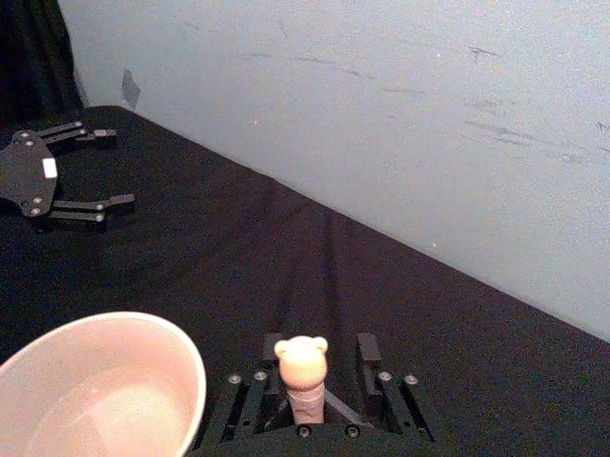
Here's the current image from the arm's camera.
Give me the range from the camera to point x=45, y=241. Tell me briefly. That's 42.5 centimeters.
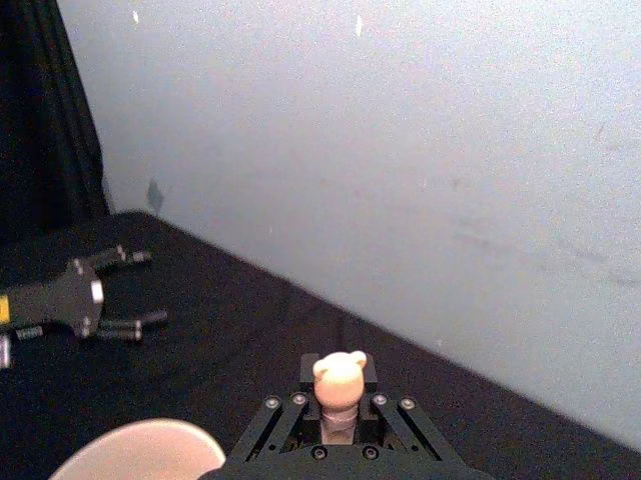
Give me the range from the camera to point x=25, y=409. Tell me briefly. That's 40.4 centimeters.
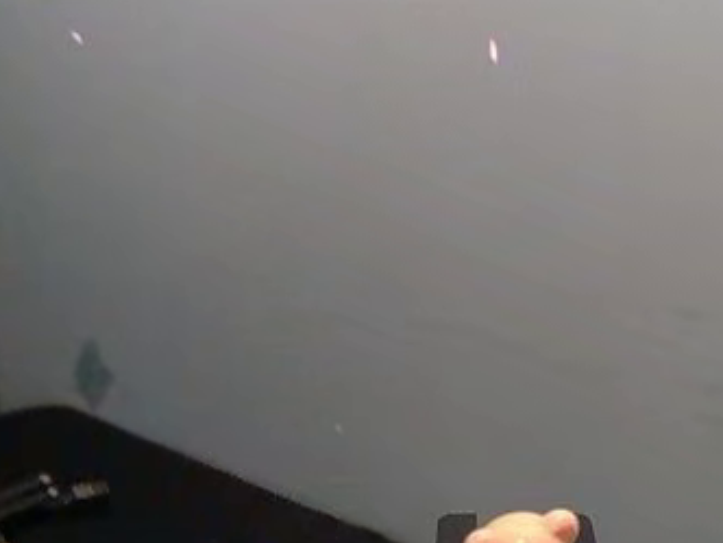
Give me the range from the camera to point x=449, y=7. Tell me briefly. That's 51.6 centimeters.
